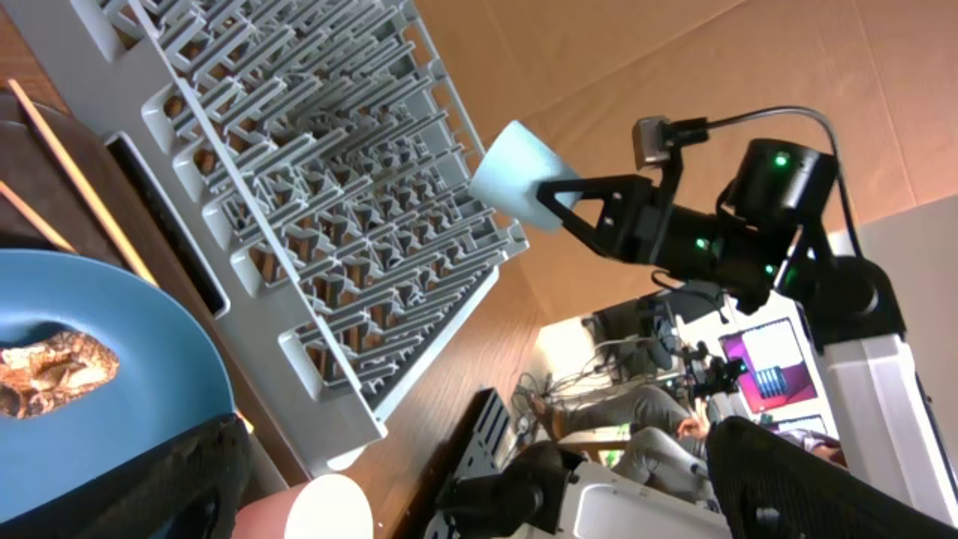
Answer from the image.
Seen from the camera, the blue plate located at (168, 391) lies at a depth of 32.8 cm.
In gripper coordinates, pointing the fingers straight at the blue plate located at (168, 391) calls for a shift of 21.4 cm left and 14.7 cm down.
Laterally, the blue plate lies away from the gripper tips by 21.4 cm left.
